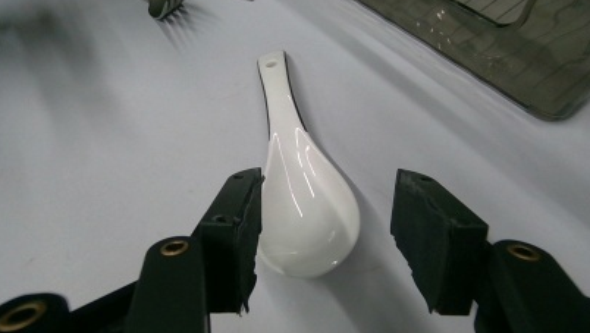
Operator: Is the surface at [385, 272] at less than 10 inches from the camera? Write 1 for yes and 0 for no.
Robot: 1
Operator: depth from camera for the surface at [6, 27]
Measure in inches.
Robot: 10.8 inches
Operator: The surface at [237, 294] or the surface at [295, 153]: which one is farther away from the camera?
Robot: the surface at [295, 153]
Operator: i need the depth for the surface at [47, 217]
Measure in inches.
Robot: 6.8 inches
Operator: Please determine whether the surface at [385, 125] is closer to the camera than the surface at [215, 248]. Write 1 for yes and 0 for no.
Robot: 0
